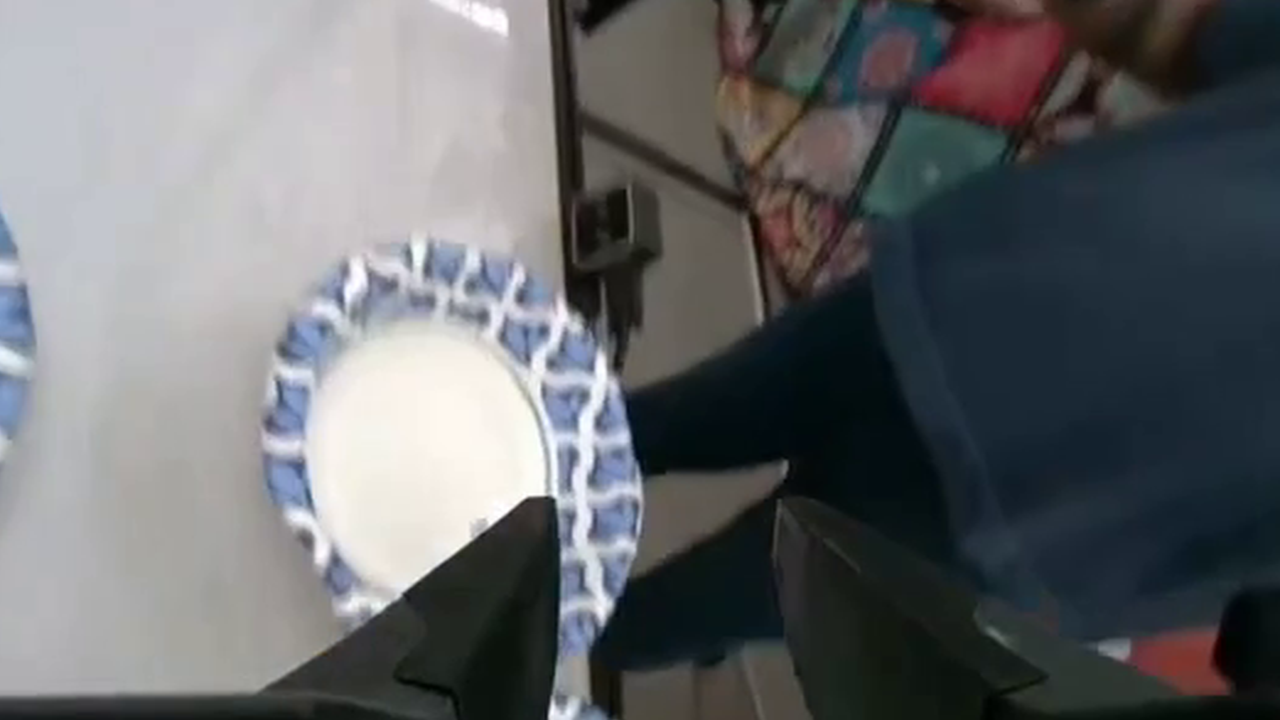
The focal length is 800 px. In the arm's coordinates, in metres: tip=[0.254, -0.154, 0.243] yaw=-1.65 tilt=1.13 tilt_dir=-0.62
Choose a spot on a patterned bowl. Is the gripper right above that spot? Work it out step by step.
Patterned bowl: at (443, 460)
Spot straight below the gripper: (107, 710)
Gap right in the picture ~ 0.099 m
Gap up in the picture ~ 0.114 m
Picture right, in the arm's axes = (cos(yaw), sin(yaw)) = (cos(-1.65), sin(-1.65)) = (-0.079, -0.997)
Picture up, in the arm's axes = (-sin(yaw), cos(yaw)) = (0.997, -0.079)
Move = gap right * picture right + gap up * picture up = 0.099 * (-0.079, -0.997) + 0.114 * (0.997, -0.079) = (0.106, -0.108) m
Goal = tip + move = (0.254, -0.154) + (0.106, -0.108) = (0.360, -0.262) m
Length of the move = sqrt(0.106**2 + (-0.108)**2) = 0.151 m
Lined up (within 0.02 m)? 0.151 >= 0.02, so no
